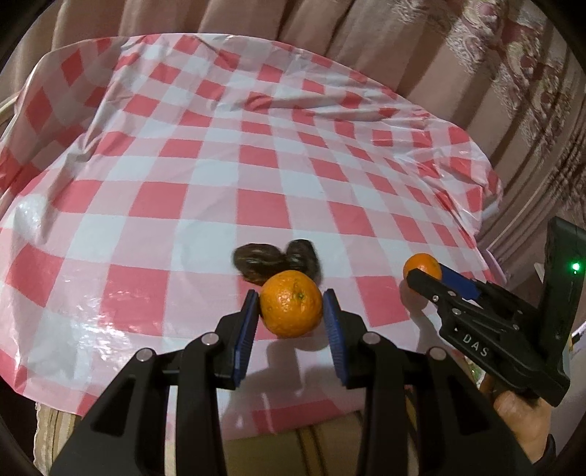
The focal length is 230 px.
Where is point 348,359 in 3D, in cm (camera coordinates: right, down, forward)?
(2.0, 4.2, 7.0)

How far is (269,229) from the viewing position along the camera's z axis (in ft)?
0.73

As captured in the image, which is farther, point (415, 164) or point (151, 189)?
point (415, 164)

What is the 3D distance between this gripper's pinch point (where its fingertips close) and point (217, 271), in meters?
0.08

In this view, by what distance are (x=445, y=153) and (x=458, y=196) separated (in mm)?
109

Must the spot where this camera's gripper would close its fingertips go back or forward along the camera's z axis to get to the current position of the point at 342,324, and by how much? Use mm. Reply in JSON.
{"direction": "back", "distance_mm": 42}

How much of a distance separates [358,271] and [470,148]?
1.488 ft

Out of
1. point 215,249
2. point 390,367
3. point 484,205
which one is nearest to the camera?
point 390,367

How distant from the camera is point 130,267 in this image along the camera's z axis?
0.487ft

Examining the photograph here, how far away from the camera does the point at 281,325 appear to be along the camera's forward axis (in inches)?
4.29

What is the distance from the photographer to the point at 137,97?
27.0 centimetres

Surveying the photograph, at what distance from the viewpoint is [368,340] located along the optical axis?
2.94 inches

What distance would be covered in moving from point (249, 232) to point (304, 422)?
0.17m

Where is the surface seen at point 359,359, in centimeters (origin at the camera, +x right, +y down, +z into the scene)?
(2.4, 4.2, 7.0)

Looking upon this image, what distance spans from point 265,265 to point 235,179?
0.457 ft

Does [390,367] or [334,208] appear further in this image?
[334,208]

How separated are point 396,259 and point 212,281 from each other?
0.686 feet

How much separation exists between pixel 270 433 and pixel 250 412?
19mm

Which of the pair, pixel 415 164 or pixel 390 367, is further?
pixel 415 164

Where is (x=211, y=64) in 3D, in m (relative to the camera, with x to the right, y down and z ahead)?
(-0.180, -0.397, 0.368)

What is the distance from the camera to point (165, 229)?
0.18m

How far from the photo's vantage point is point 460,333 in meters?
0.10

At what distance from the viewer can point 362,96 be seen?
1.624ft

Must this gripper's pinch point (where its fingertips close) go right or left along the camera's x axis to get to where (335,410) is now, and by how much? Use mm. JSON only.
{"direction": "right", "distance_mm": 31}

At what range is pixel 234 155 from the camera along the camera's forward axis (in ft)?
0.95

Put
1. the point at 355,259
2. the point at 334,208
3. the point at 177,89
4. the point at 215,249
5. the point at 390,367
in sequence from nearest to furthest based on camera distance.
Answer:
the point at 390,367 → the point at 215,249 → the point at 355,259 → the point at 334,208 → the point at 177,89

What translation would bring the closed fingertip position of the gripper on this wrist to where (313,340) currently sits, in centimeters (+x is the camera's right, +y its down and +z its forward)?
(1.7, 4.2, 3.2)
